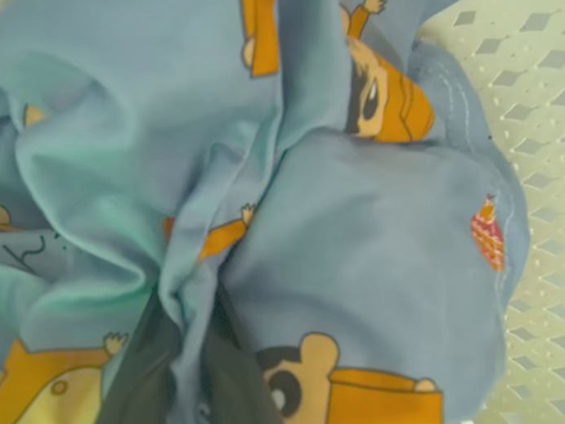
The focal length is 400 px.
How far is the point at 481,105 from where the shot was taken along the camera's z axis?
14.2 cm

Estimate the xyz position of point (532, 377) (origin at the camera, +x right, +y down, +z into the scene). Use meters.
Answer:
(0.090, 0.060, 0.163)

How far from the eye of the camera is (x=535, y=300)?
0.158m

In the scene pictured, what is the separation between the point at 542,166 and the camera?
0.140 metres

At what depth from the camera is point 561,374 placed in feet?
0.507

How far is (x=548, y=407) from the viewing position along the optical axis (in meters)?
0.159

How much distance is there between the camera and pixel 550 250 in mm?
148

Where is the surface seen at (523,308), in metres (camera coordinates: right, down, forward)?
(0.085, 0.035, 0.161)

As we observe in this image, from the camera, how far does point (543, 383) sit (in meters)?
0.160

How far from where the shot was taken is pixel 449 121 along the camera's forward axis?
0.135m

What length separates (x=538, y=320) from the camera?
15.8 centimetres
